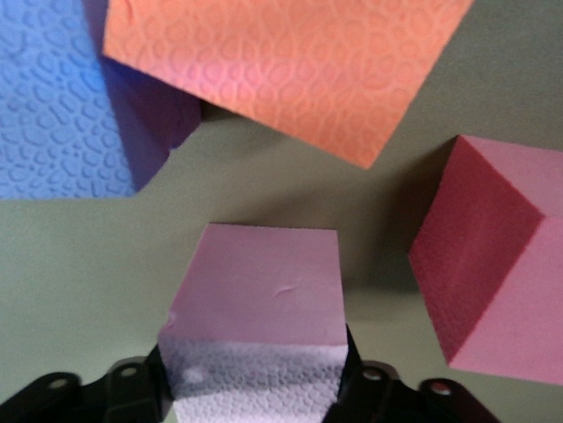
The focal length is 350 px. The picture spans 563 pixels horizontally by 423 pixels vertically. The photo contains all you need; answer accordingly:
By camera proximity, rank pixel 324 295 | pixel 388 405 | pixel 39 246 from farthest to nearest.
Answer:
pixel 39 246 → pixel 324 295 → pixel 388 405

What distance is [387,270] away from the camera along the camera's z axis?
6.68 inches

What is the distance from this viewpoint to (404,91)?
0.224 feet

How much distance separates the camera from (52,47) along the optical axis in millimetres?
69

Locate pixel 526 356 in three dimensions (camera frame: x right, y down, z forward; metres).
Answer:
(0.077, 0.046, 0.109)

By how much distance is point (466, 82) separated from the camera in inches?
4.88

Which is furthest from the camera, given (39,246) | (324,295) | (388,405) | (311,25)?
(39,246)

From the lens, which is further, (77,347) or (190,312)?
(77,347)

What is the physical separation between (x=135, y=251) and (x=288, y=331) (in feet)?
0.321

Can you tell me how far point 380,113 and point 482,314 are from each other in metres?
0.070

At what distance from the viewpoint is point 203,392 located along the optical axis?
12.2cm

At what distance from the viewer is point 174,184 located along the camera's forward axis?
0.501ft

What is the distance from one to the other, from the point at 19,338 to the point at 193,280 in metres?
0.165

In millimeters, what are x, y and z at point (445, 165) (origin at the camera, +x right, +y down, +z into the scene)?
(65, -18, 141)

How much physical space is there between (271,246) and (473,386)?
0.545 feet

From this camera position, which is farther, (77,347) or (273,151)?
(77,347)

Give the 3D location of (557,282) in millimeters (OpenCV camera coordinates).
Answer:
(74, 19, 93)

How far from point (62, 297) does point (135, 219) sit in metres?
0.077

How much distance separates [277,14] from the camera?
6.2 centimetres

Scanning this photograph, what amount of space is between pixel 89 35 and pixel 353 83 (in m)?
0.051

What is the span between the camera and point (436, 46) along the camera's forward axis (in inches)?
2.51

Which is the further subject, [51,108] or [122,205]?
[122,205]

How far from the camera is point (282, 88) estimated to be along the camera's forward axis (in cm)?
6.9
